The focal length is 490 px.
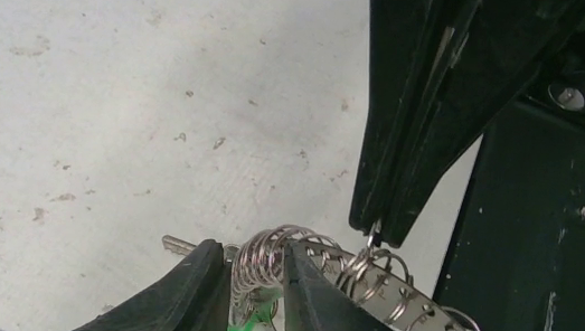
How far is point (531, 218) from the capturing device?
0.325 m

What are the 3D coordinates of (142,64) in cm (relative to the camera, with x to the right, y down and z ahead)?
(-10.4, -7.0, 33.4)

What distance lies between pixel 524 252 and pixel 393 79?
231 millimetres

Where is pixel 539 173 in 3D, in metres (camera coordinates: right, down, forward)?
(0.174, 0.006, 0.349)

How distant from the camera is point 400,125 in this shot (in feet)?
0.426

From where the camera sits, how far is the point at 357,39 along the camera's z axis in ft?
1.289

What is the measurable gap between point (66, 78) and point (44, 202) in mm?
94

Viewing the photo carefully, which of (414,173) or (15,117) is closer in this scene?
(414,173)

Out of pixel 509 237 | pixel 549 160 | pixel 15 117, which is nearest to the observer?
pixel 15 117

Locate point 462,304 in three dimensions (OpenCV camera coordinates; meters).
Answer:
(0.098, 0.080, 0.279)

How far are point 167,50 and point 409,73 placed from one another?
258 mm

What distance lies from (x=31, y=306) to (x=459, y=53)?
8.81 inches

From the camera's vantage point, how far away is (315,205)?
29.7 cm

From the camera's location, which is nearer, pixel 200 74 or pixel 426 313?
pixel 426 313

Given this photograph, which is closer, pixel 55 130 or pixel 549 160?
pixel 55 130

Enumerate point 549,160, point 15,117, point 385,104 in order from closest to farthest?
point 385,104 < point 15,117 < point 549,160

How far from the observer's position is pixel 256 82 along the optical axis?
34.5cm

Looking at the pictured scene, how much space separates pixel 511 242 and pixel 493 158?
67mm

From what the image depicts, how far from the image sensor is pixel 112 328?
0.252 ft

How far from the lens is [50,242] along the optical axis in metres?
0.250

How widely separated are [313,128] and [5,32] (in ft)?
0.724

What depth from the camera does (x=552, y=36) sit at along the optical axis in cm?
11.1

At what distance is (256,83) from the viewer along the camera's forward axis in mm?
344
